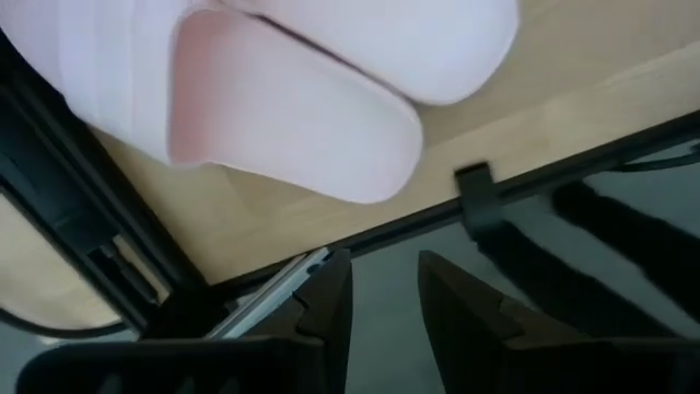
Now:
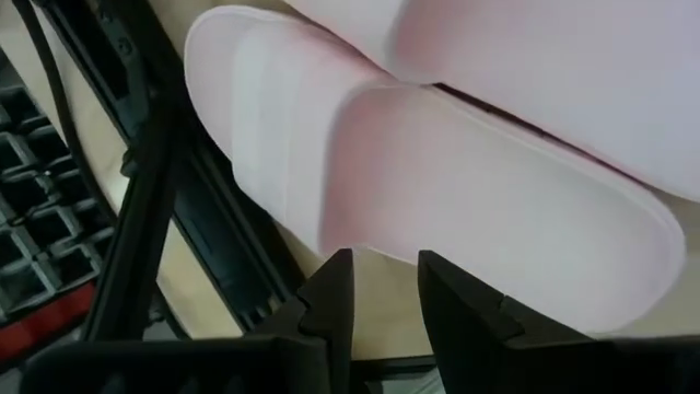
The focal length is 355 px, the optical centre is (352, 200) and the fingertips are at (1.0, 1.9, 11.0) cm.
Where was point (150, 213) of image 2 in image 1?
out of view
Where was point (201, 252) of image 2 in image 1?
[19, 190]
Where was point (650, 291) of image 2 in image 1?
[406, 169]
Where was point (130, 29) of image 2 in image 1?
out of view
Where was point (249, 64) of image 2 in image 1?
out of view
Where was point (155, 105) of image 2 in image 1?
out of view
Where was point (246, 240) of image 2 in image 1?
[79, 171]
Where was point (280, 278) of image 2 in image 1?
[126, 210]
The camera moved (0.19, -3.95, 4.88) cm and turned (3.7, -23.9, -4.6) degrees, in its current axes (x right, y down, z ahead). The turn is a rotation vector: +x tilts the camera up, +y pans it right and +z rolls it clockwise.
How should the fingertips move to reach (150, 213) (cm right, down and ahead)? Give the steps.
Match in image 1: out of view, so can't triangulate
Estimated depth ~ 19.4 cm
Right of the camera ~ -11.2 cm
Down from the camera ~ 0.7 cm
From the fingertips = (right, down, depth) - fingertips = (-11.2, 0.7, 19.4) - (1.0, 1.9, 11.0) = (-12.2, -1.2, 8.4) cm
If I closed now, would that point be between the fingertips? no
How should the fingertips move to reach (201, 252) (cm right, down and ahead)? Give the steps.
Match in image 1: (19, 190)
Lens distortion: small
Corrected for the turn = (19, 190) rotated by (-3.7, 23.9, 4.6) degrees = (229, 197)
Shift in y = 197 - 252 = -55 px
Pixels from centre = 197 - 200 = -3 px
Depth = (focal length * move down - pixels from centre * move ahead) / shift = (355 * (-3.95) - (-3) * 4.88) / (-55) = (-1402.25 - (-14.64)) / (-55) = -1387.61 / (-55) = 25.2 cm
Right of the camera = (x - centre x) * depth / focal length = (201 - 352) * 25.2 / 355 = -10.7 cm
Down from the camera = (y - centre y) * depth / focal length = (252 - 200) * 25.2 / 355 = 3.7 cm
From the fingertips = (right, down, depth) - fingertips = (-10.7, 3.7, 25.2) - (1.0, 1.9, 11.0) = (-11.7, 1.8, 14.2) cm
If I closed now, would that point be between the fingertips? no
